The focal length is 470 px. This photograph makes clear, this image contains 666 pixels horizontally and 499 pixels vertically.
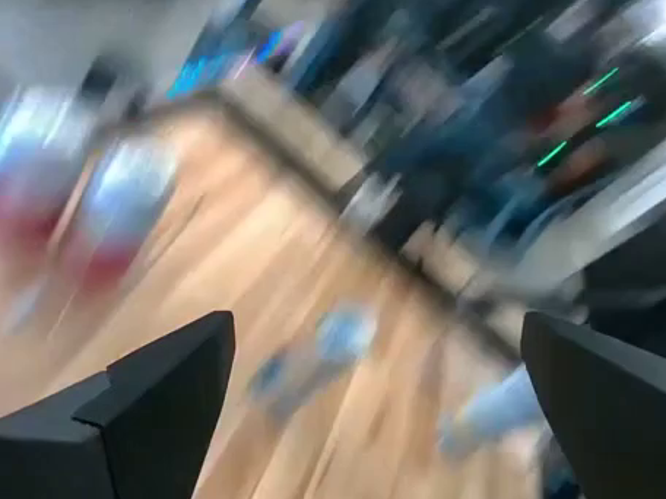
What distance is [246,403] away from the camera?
45.7 centimetres

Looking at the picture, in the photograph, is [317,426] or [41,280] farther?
[317,426]

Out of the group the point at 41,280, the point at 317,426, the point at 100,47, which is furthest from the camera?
the point at 100,47

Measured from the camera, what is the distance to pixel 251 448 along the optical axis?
0.432 meters

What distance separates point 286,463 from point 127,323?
0.197 meters

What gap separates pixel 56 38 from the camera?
1971mm

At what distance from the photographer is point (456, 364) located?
70.8cm

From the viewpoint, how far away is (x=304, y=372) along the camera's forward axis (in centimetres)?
41.0

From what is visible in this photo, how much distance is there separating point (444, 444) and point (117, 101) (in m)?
0.596

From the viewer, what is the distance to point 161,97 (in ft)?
2.153

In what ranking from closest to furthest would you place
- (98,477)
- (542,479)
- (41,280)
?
(98,477), (41,280), (542,479)

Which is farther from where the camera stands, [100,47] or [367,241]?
[100,47]

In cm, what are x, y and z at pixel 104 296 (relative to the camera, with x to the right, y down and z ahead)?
(-21.0, 4.4, 43.8)

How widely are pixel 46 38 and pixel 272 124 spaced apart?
167.8 cm

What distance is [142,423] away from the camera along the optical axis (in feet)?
0.219

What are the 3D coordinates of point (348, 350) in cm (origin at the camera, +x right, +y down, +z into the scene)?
(1.3, 8.4, 39.1)

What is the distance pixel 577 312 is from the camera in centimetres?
71.2

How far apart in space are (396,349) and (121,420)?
23.90 inches

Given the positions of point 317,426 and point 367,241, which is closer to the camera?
point 317,426

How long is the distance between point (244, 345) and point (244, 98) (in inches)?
18.24

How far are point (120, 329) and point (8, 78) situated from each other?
5.612 ft

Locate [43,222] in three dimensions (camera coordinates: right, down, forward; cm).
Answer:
(-24.8, -2.3, 40.7)

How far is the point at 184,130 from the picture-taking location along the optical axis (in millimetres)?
662
